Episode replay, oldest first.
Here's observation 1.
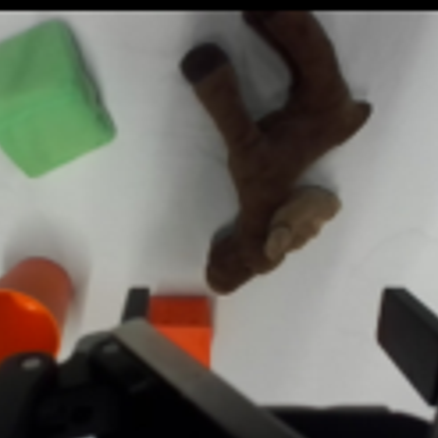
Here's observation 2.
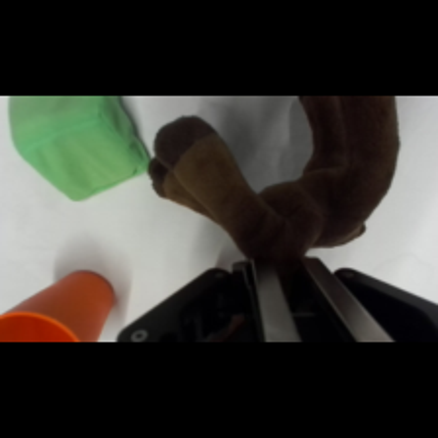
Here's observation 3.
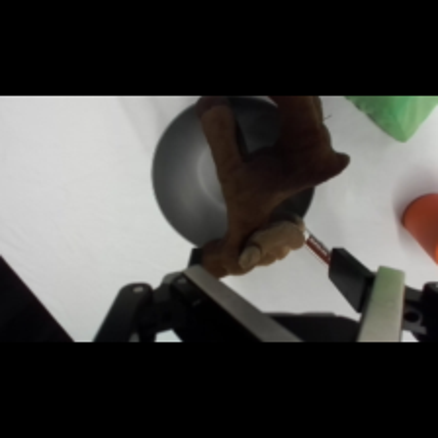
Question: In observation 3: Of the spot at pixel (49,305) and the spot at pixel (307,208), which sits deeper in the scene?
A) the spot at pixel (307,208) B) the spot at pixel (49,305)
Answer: B

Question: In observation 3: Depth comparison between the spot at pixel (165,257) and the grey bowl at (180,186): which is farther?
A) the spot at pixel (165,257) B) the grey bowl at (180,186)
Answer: A

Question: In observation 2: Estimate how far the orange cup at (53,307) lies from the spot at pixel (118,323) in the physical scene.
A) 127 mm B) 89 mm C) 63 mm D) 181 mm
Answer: B

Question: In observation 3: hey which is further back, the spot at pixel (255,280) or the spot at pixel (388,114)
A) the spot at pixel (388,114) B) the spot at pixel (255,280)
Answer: B

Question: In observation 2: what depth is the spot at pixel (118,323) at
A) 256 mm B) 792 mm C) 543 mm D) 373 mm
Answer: A

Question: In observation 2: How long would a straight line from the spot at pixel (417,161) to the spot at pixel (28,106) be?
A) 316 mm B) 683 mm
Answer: A

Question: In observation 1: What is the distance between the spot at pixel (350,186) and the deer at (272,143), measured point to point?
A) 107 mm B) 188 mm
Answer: A

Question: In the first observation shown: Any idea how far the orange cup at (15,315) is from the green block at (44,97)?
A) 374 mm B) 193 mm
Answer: B

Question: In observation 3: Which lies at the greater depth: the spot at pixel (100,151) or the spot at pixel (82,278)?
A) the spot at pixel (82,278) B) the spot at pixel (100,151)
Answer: A

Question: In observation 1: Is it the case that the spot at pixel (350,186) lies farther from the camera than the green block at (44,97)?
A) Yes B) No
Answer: A

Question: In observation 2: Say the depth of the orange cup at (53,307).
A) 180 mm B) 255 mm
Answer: A

